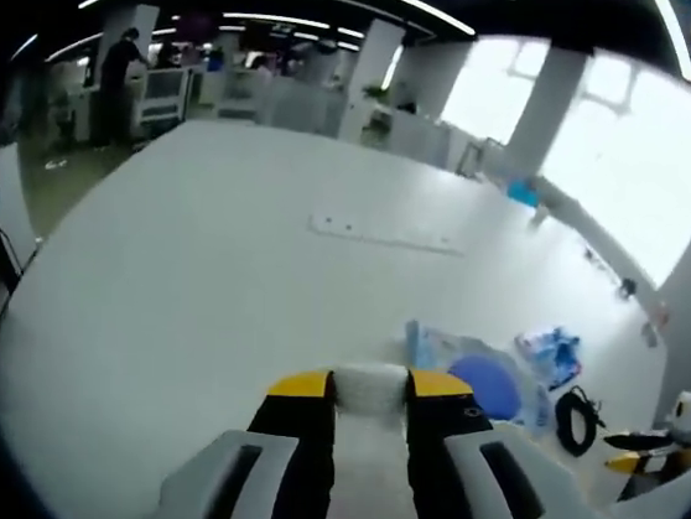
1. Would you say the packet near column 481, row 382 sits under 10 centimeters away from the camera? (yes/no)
no
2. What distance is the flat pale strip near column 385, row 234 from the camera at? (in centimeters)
44.1 centimeters
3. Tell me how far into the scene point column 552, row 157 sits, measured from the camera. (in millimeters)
1889 millimeters
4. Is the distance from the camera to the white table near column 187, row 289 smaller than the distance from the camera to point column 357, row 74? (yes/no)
yes
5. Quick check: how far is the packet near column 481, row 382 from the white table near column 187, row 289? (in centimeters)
33.5 centimeters
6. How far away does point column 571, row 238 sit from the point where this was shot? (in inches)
41.6 inches
